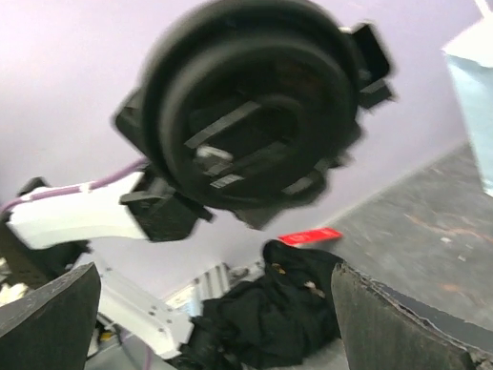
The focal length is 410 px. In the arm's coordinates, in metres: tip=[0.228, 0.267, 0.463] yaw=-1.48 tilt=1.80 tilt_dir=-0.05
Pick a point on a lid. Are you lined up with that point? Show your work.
Lid: pixel (251, 100)
Going straight down, the gripper lands: below the picture
Error right in the picture ≈ 0.039 m
Error up in the picture ≈ 0.028 m
Picture right, in the arm's axes = (cos(yaw), sin(yaw)) = (cos(-1.48), sin(-1.48)) = (0.091, -0.996)
Picture up, in the arm's axes = (-sin(yaw), cos(yaw)) = (0.996, 0.091)
Move = error right × picture right + error up × picture up = 0.039 × (0.091, -0.996) + 0.028 × (0.996, 0.091) = (0.031, -0.036) m
Target = tip + move = (0.228, 0.267) + (0.031, -0.036) = (0.259, 0.231) m
Length of the move = √(0.031² + (-0.036)²) = 0.048 m
Lined up (within 0.02 m)? 0.048 ≥ 0.02, so no
